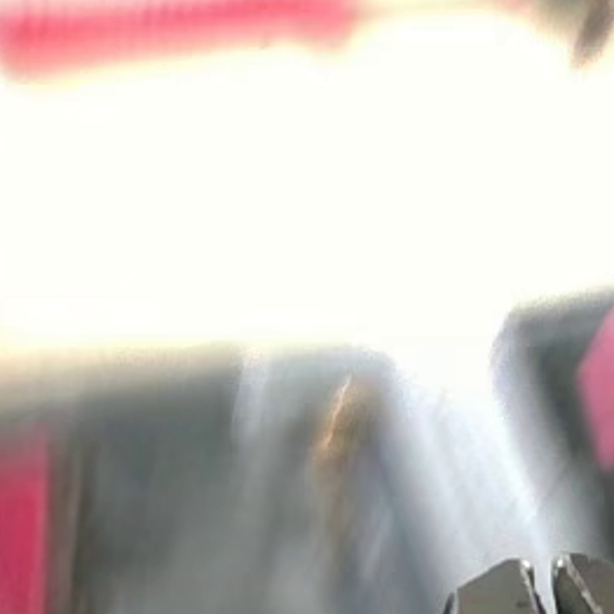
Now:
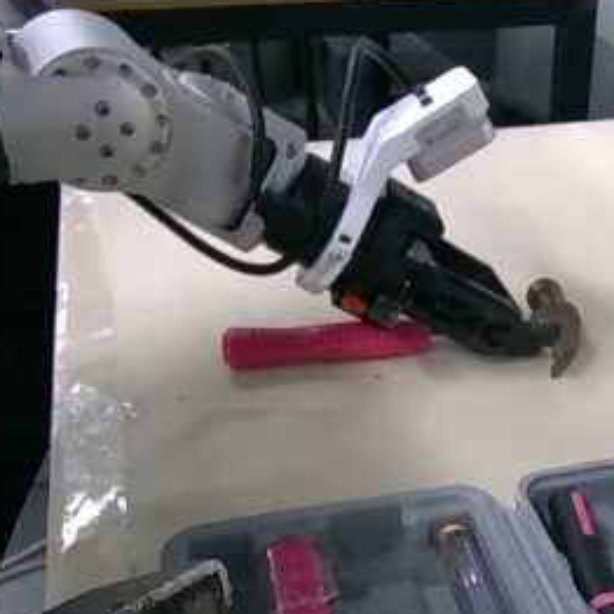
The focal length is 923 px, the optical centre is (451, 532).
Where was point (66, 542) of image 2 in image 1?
out of view
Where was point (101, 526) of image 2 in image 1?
out of view
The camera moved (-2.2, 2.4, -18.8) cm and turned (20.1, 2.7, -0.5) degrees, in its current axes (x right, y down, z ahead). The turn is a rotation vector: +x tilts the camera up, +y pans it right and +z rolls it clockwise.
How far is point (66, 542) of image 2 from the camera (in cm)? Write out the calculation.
In image 1: out of view, so can't triangulate
Depth ≈ 35.4 cm
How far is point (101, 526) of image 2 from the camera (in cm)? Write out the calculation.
In image 1: out of view, so can't triangulate
Depth ≈ 36.0 cm
